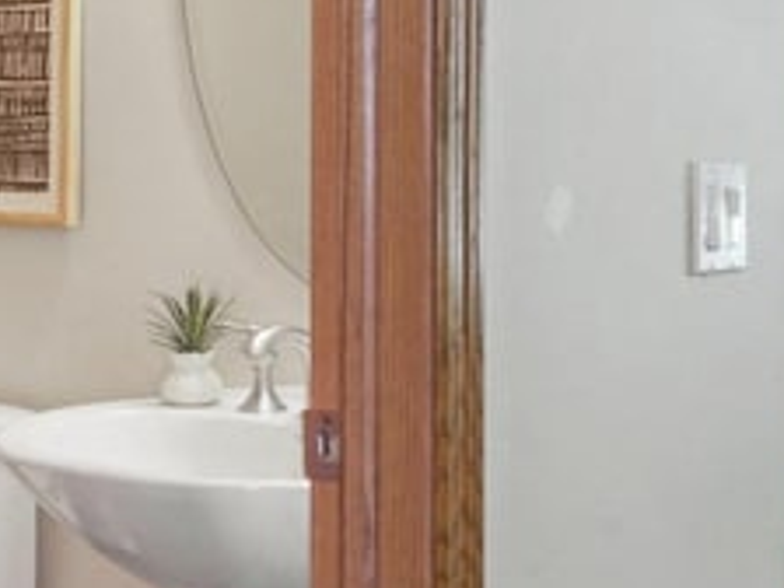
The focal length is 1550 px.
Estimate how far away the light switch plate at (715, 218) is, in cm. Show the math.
Endpoints: (719, 161), (719, 274)
Actual span ≈ 11.0 cm
Apparent span = 274 − 161 = 113 px
Distance from the camera = focal length × actual span ÷ apparent span = 1550 × 11.0 ÷ 113 = 150.9 cm
